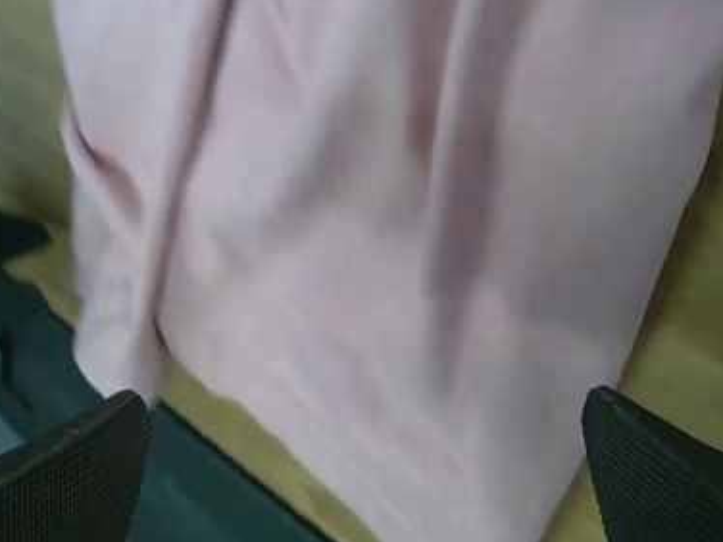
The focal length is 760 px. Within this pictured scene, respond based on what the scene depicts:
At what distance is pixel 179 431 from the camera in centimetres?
33.7

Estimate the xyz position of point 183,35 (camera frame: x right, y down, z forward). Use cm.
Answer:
(-5.2, -6.8, 22.4)

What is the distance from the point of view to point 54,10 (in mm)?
264

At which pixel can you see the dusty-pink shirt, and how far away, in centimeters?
(425, 127), 18.8 centimeters

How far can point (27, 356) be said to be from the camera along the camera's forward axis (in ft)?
1.397

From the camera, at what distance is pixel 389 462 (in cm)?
23.8

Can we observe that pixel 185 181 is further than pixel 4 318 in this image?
No

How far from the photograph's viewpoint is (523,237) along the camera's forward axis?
17.9 cm

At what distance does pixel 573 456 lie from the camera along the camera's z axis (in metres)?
0.191

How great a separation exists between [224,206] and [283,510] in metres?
0.133

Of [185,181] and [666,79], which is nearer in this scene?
[666,79]

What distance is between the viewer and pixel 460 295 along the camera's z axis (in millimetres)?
198

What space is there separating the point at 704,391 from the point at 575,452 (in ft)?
0.135

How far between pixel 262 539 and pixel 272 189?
0.169 m

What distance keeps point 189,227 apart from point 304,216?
52 mm

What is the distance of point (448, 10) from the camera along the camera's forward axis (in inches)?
6.77

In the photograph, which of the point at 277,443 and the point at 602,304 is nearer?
the point at 602,304

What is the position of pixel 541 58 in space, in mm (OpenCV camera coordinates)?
(38, -45, 160)
